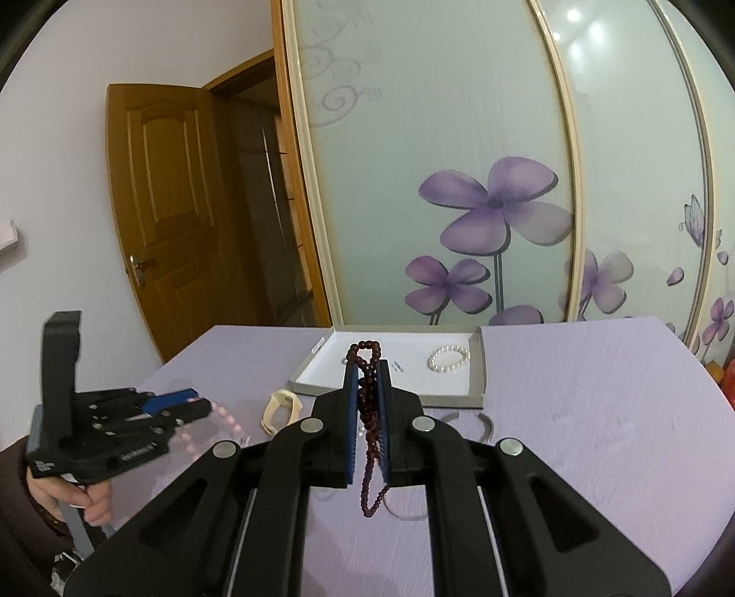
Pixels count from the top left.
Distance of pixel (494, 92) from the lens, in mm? Maybe 581 mm.
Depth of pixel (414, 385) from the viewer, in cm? It's 41.5 cm away.
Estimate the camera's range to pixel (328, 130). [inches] Looks like 29.7 in.
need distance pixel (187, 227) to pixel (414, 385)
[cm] Estimated: 156.1 cm.
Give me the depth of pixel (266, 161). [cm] Pixel (266, 161) sits about 225.6 cm away.
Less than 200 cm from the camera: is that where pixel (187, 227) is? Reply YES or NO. YES
